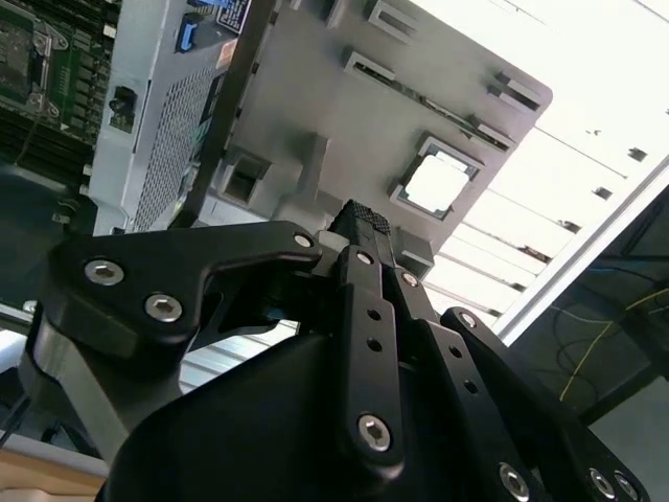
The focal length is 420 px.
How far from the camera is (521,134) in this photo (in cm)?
33.8

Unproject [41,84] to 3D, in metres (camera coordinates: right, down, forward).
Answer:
(-0.226, -0.127, 0.317)

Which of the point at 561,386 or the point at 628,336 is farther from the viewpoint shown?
the point at 561,386

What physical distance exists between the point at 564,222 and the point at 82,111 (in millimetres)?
434

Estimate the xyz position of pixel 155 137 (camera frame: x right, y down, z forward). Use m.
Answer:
(-0.092, -0.057, 0.212)

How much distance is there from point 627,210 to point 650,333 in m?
1.274

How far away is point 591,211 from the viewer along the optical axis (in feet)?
1.246

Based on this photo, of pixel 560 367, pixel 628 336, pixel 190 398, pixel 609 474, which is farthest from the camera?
pixel 560 367

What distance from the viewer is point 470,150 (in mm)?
346

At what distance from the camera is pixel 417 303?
0.390 ft

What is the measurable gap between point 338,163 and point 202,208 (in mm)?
139

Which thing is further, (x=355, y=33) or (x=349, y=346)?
(x=355, y=33)

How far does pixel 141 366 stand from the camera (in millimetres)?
70

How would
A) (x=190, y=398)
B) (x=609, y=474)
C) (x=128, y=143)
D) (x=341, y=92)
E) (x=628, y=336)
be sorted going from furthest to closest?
(x=628, y=336) → (x=341, y=92) → (x=128, y=143) → (x=609, y=474) → (x=190, y=398)

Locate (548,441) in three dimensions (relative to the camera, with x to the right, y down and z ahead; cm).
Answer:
(4.8, 4.4, 9.2)

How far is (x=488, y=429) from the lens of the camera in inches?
3.03

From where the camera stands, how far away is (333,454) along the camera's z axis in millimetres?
62

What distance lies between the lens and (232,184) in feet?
1.125

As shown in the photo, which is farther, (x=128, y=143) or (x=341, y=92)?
(x=341, y=92)

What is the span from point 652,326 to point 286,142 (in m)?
1.652

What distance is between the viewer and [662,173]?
35.6 cm

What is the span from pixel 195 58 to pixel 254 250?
0.170 metres

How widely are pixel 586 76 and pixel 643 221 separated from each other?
3.815ft
